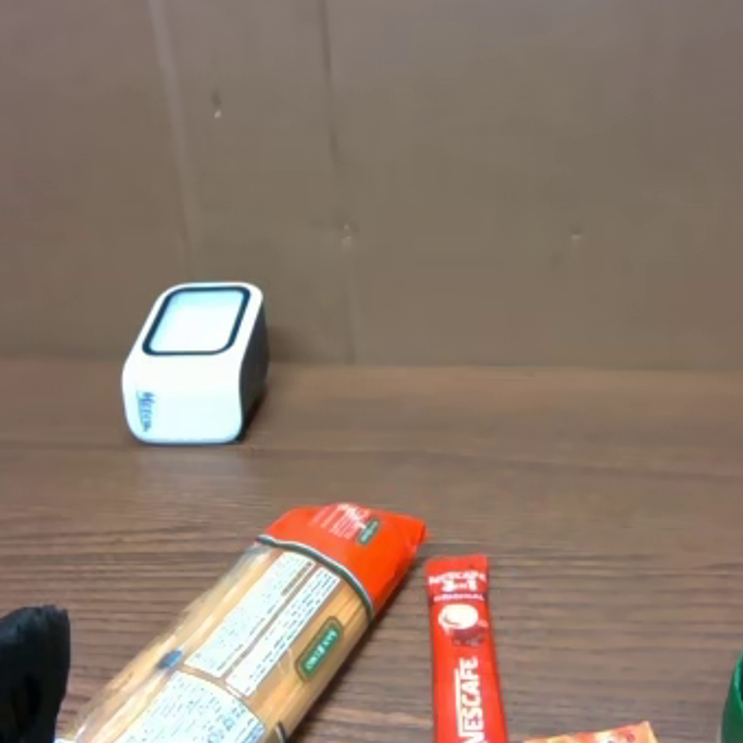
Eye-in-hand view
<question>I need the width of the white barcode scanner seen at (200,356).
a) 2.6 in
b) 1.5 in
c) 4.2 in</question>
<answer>c</answer>
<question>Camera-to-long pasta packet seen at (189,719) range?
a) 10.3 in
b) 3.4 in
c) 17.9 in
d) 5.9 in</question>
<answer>a</answer>
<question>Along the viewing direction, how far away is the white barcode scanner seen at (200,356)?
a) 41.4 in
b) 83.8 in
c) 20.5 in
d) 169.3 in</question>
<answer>c</answer>
